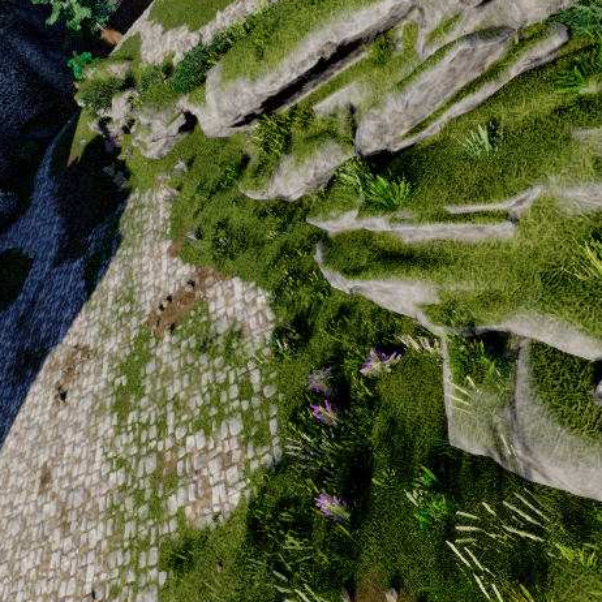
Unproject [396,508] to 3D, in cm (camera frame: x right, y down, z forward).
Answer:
(146, 321, 708)

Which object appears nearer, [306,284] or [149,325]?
[306,284]

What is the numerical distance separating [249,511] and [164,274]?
26.5 ft

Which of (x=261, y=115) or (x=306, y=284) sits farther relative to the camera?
(x=261, y=115)

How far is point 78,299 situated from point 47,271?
5194 mm

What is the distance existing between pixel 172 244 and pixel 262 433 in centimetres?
792

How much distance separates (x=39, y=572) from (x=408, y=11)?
16.3 metres

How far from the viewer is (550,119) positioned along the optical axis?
20.2 ft

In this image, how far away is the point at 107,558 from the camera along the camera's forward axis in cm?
1038

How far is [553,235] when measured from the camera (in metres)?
5.81

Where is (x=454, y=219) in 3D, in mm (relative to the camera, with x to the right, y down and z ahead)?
(2254, -1247, 6328)

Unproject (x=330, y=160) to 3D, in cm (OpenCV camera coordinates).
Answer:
(71, -356, 1026)

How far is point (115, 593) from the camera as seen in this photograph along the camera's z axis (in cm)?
987

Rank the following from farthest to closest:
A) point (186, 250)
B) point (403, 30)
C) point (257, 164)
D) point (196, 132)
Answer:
point (196, 132) → point (186, 250) → point (257, 164) → point (403, 30)

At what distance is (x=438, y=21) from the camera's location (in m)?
7.58

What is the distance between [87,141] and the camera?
24.0 metres

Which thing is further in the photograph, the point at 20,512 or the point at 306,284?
the point at 20,512

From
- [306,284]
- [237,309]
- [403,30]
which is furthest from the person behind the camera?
[237,309]

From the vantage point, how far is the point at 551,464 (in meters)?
5.34

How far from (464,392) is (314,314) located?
15.4ft

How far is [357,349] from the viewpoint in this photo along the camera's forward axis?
8965 millimetres

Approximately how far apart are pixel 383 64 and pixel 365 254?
14.9 feet

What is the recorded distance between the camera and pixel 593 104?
5.76 meters
